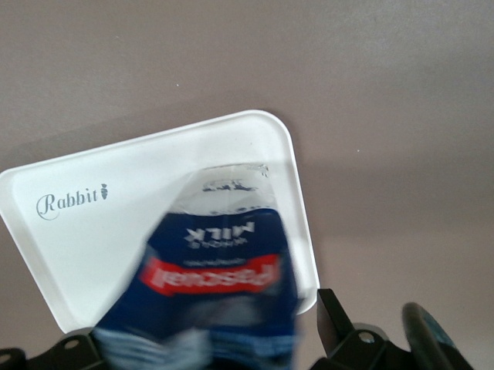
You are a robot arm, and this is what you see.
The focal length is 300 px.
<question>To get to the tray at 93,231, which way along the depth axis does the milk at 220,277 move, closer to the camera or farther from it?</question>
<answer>farther</answer>
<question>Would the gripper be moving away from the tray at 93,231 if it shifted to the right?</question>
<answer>yes</answer>
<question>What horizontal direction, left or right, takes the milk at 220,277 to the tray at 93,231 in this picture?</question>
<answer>left</answer>
